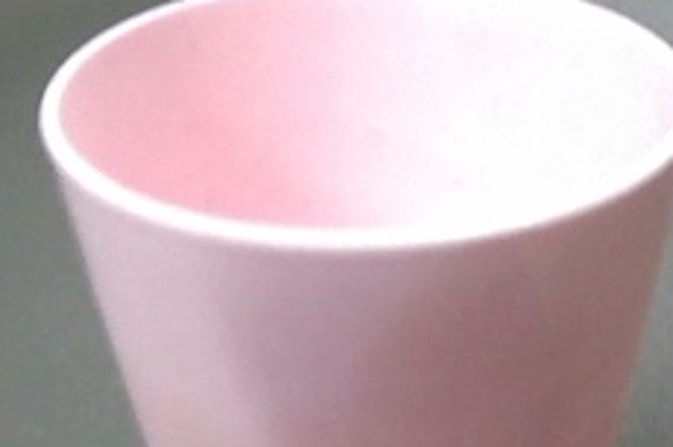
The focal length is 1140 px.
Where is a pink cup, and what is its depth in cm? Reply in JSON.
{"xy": [370, 200], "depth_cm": 17.1}
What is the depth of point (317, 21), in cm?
16.2
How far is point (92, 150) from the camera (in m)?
0.130
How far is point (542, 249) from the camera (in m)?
0.107
